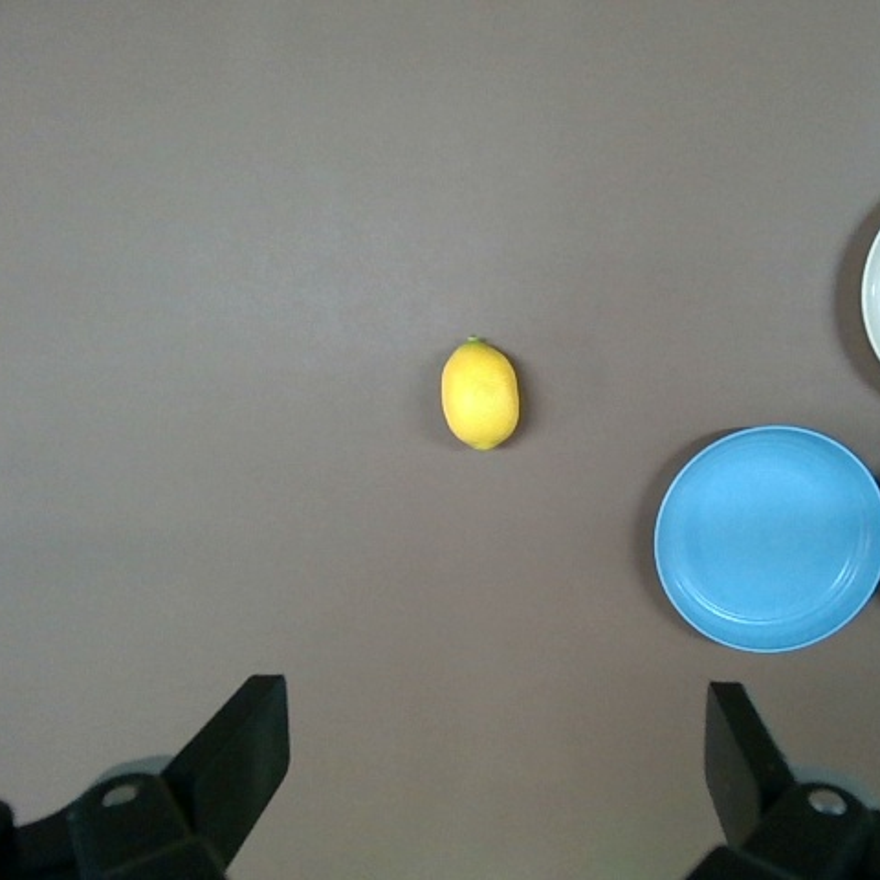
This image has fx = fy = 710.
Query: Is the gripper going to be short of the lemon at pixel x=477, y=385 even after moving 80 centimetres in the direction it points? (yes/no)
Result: No
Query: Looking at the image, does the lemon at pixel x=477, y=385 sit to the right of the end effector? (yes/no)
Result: No
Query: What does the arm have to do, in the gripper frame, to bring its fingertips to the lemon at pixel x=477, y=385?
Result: Left 4.1 centimetres, then up 7.6 centimetres, then forward 40.0 centimetres
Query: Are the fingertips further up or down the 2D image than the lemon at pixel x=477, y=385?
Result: Down
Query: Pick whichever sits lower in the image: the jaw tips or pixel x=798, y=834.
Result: Pixel x=798, y=834
